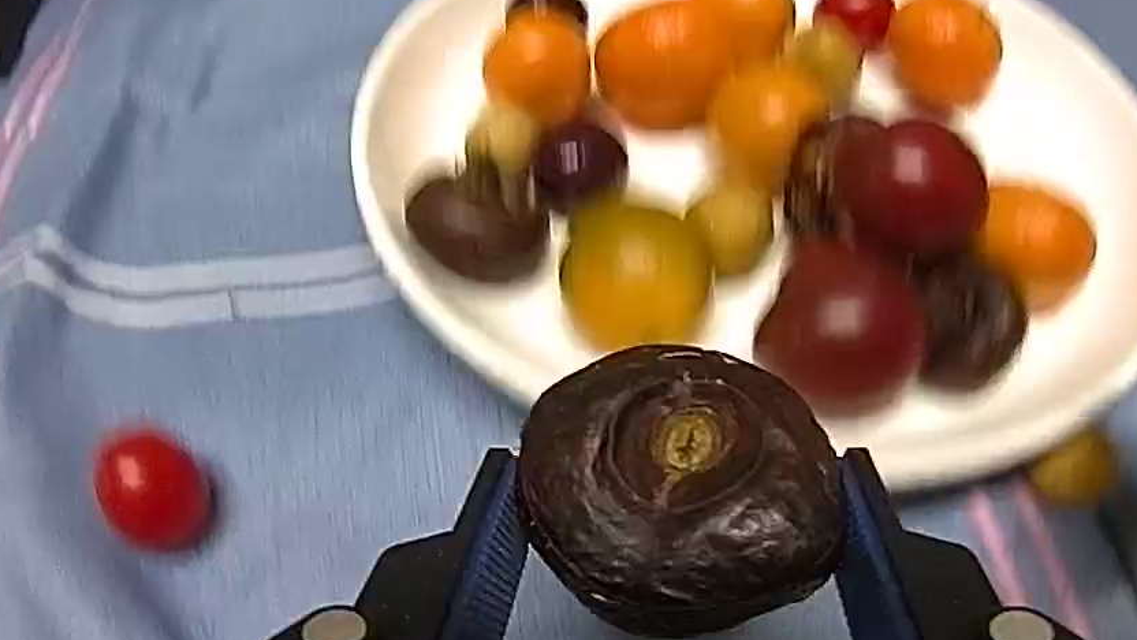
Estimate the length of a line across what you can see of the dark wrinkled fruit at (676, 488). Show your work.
Actual size ≈ 4.2 cm
Endpoints: (527, 519), (834, 457)
Apparent size = √((834 − 527)² + (519 − 457)²) = 313 px
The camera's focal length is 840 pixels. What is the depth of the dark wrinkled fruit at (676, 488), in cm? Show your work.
Distance = focal length × actual size ÷ apparent size = 840 × 4.2 ÷ 313 = 11.3 cm
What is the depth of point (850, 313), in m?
0.180
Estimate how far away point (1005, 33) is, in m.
0.298
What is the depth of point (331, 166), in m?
0.260
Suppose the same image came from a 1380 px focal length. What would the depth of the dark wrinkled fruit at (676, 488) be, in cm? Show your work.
Distance = focal length × actual size ÷ apparent size = 1380 × 4.2 ÷ 313 = 18.5 cm
